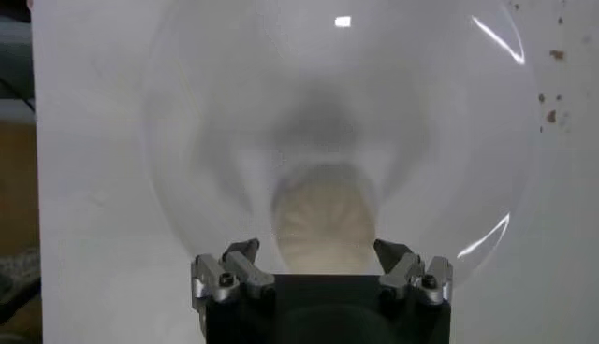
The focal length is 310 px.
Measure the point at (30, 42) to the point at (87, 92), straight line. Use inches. Around 25.7 inches.
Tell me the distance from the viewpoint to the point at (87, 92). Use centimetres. Roughly 24.4 centimetres.
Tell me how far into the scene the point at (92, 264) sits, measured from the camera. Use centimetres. Around 25.5 centimetres.
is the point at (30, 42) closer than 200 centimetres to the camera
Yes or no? yes
